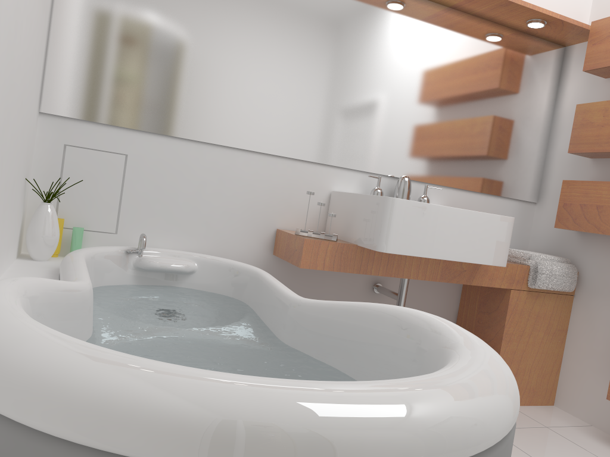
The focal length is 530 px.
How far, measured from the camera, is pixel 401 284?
2458 millimetres

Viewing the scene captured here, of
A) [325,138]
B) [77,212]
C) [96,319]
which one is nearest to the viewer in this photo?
[96,319]

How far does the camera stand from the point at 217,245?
7.76ft

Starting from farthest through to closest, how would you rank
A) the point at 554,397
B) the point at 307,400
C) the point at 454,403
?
1. the point at 554,397
2. the point at 454,403
3. the point at 307,400

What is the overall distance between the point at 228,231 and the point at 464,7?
1.61m

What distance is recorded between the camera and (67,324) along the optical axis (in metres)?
1.20

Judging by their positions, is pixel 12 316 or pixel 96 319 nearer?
pixel 12 316

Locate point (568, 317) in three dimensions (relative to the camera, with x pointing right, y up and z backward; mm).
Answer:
(1350, -457, -2712)

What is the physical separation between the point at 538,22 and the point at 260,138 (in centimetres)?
152

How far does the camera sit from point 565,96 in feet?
9.56

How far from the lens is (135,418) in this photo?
54 cm

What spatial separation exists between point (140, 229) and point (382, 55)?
1.40 metres

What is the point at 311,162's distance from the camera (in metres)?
2.49

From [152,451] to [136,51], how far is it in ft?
6.38

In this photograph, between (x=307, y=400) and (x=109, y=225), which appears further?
(x=109, y=225)

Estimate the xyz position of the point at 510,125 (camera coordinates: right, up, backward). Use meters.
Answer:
(1.12, 0.56, -2.88)

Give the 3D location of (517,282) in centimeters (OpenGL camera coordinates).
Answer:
(103, -26, -256)

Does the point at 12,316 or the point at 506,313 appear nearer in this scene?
the point at 12,316

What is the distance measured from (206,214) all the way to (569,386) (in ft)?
6.57

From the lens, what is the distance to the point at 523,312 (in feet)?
8.53

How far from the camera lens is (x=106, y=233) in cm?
219

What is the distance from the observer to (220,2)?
225 centimetres

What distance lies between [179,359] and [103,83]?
1.33 m
